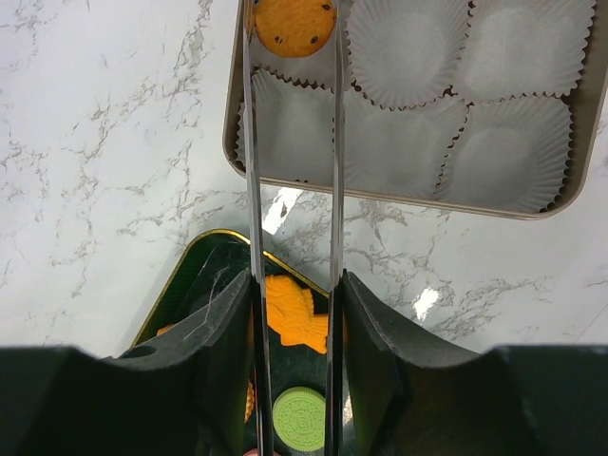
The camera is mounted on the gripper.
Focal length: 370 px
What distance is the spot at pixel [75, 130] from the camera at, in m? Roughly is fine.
0.29 m
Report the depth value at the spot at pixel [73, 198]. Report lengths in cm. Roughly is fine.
30 cm
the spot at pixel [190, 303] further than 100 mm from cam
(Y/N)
Y
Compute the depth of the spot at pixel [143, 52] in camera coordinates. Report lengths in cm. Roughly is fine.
28 cm
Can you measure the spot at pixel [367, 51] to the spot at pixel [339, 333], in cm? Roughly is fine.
17 cm
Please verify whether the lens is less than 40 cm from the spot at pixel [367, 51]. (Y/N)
Y
